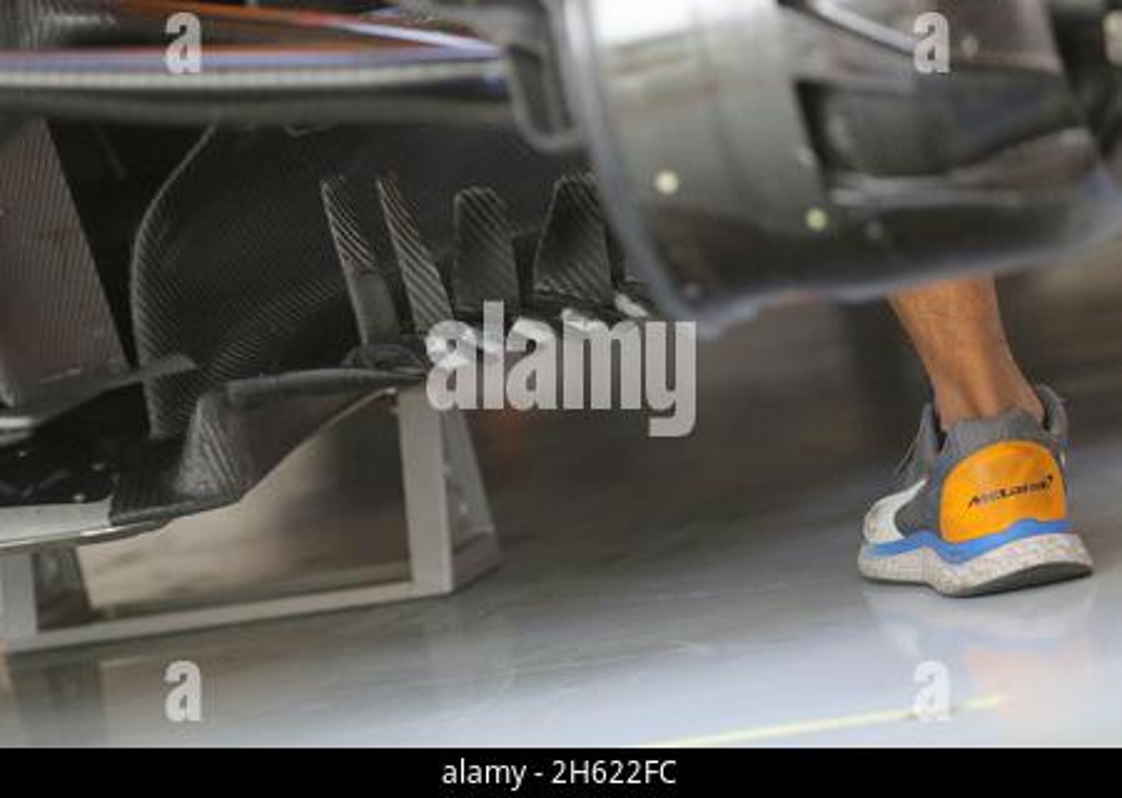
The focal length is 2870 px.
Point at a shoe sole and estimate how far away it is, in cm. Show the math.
Pixel: (986, 567)
Endpoints: (861, 572), (1090, 559)
Span in the image = sqrt((1090 - 861)^2 + (572 - 559)^2) = 229 px
True span: about 19.2 cm
Distance from the camera = focal length * true span / span in the image = 2870 * 19.2 / 229 = 240.6 cm
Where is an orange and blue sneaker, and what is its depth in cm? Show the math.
Pixel: (978, 507)
Endpoints: (861, 569), (1063, 462)
Span in the image = sqrt((1063 - 861)^2 + (569 - 462)^2) = 229 px
True span: about 19.3 cm
Distance from the camera = focal length * true span / span in the image = 2870 * 19.3 / 229 = 241.9 cm
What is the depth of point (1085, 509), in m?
2.661
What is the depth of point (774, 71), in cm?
166.5
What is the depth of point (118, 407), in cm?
241.1
